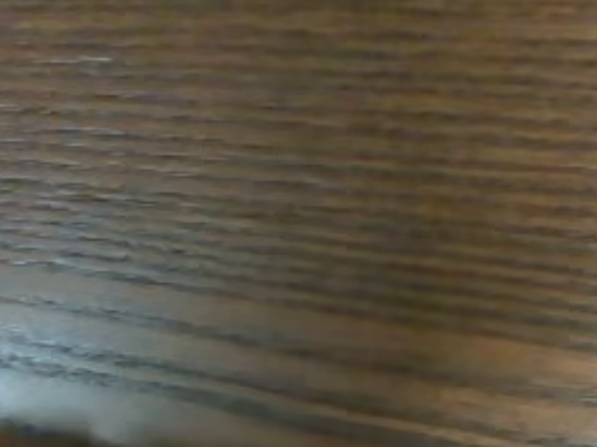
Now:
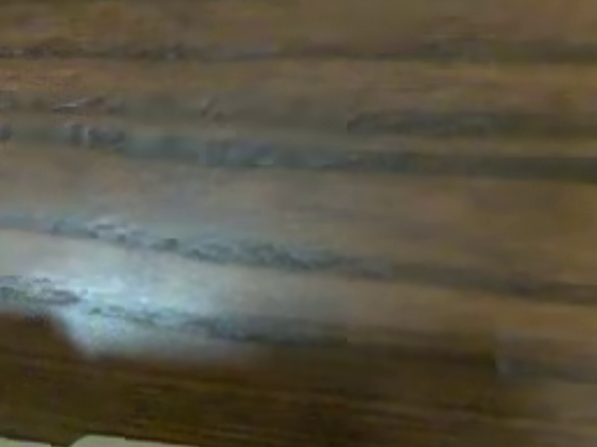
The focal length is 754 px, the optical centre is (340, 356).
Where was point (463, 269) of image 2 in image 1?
out of view
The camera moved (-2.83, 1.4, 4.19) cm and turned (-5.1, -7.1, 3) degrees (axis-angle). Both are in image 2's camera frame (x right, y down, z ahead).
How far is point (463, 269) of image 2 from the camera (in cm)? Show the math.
In image 1: out of view, so can't triangulate
Depth by eye ≈ 7.8 cm
